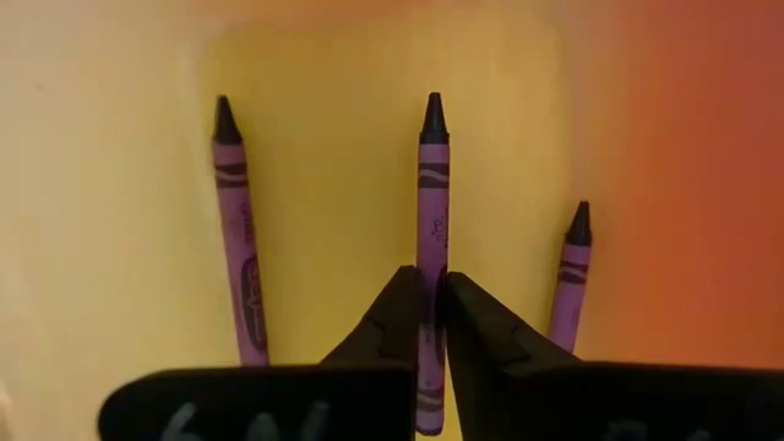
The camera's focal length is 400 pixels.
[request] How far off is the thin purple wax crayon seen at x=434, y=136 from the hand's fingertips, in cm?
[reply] 4 cm
